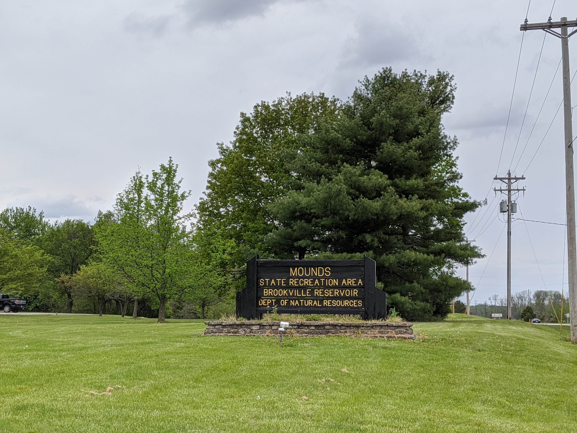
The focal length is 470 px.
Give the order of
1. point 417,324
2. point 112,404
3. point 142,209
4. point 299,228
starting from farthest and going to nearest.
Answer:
1. point 142,209
2. point 299,228
3. point 417,324
4. point 112,404

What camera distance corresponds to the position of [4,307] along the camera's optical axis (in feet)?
143

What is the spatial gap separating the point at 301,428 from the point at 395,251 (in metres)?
20.0

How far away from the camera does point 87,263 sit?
190 feet

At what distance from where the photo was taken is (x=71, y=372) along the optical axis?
299 inches

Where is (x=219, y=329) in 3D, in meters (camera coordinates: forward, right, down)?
(12.67, -1.86, 3.03)

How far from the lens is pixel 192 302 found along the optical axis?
166 feet

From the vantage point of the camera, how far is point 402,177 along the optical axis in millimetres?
24141

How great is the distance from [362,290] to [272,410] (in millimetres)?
7749

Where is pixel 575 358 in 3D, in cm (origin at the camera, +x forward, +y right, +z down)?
(1116, 681, 338)

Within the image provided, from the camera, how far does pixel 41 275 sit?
45094mm

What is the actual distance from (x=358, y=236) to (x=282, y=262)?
10.9 m

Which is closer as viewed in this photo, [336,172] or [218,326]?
[218,326]

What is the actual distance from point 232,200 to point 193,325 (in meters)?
13.6

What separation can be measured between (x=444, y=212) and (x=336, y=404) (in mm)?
19769

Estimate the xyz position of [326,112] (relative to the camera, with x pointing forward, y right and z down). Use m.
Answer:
(32.03, 2.59, -7.08)

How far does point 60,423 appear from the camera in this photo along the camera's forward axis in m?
4.90

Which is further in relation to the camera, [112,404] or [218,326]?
[218,326]

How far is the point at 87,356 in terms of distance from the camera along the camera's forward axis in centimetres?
916

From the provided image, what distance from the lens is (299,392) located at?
6.57 metres

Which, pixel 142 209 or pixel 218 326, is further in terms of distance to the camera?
pixel 142 209

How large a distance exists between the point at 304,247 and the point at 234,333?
13665 mm

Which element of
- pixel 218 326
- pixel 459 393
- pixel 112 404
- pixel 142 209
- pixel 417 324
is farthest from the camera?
pixel 142 209
